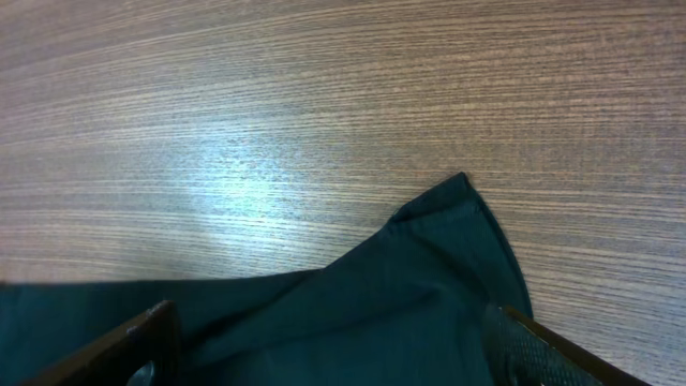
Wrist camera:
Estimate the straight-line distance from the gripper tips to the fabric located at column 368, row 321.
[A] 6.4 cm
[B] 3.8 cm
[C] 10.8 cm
C
